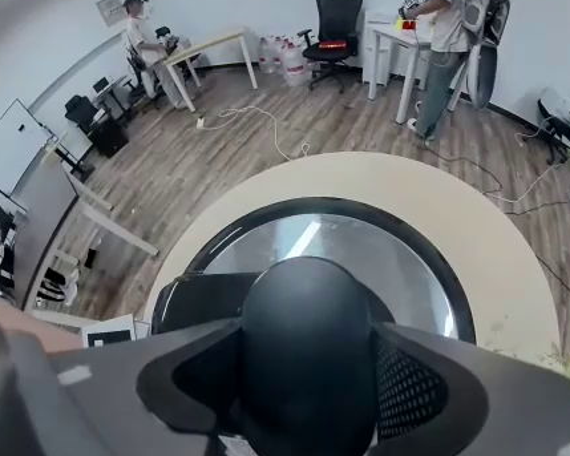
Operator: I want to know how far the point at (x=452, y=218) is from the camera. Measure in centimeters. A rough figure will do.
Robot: The camera is 38 centimeters from the point at (x=452, y=218).
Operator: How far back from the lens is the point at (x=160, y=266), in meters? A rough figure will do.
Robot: About 1.44 meters.
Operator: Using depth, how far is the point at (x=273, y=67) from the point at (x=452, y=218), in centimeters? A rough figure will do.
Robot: Close to 333 centimeters.
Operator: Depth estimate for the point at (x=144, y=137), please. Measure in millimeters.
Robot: Roughly 2542 millimeters from the viewpoint.
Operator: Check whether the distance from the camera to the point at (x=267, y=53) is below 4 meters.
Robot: Yep
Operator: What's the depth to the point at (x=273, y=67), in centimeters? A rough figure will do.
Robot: Depth: 259 centimeters.
